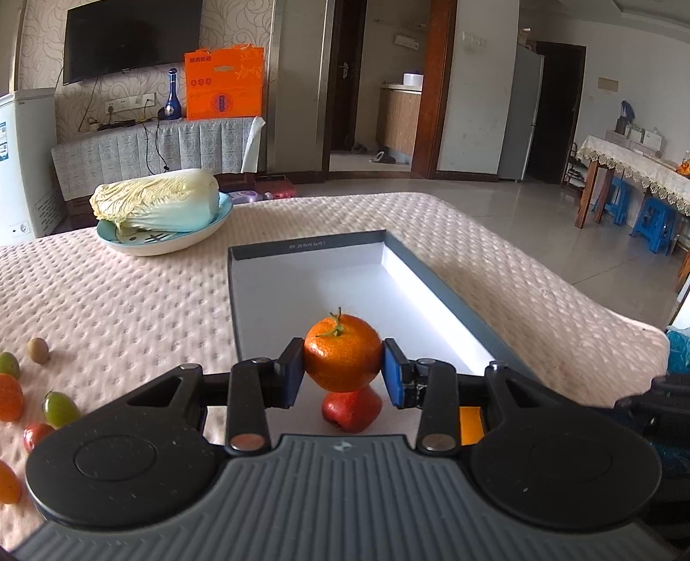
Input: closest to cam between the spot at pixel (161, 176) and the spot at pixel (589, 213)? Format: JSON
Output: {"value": "spot at pixel (161, 176)"}
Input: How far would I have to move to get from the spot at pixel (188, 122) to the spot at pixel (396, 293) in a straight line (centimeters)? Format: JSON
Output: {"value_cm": 156.1}
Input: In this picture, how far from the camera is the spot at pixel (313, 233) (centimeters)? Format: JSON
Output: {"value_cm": 43.8}
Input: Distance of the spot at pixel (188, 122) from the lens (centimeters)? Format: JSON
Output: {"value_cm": 135.6}
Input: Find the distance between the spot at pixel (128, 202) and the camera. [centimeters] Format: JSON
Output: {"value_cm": 34.7}
